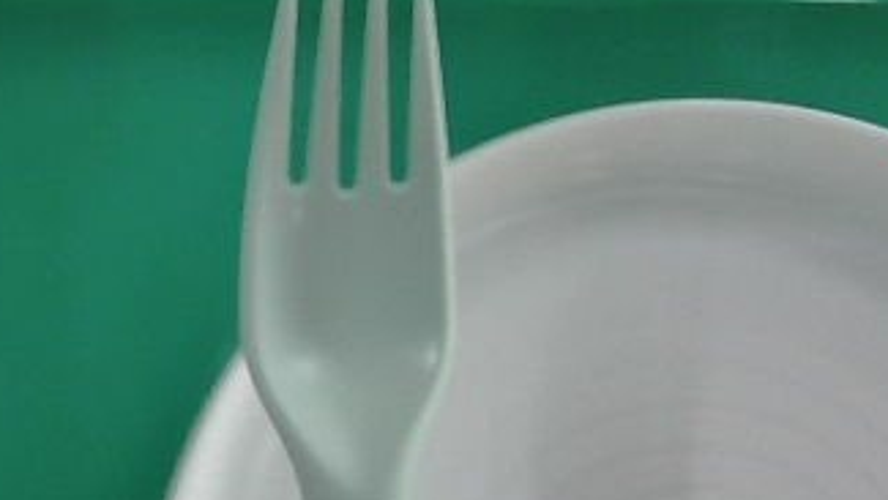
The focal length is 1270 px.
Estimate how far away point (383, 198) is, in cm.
16.2
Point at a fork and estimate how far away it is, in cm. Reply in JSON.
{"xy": [342, 331], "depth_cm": 15.2}
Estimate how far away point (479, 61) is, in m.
0.218
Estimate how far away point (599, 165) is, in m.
0.205
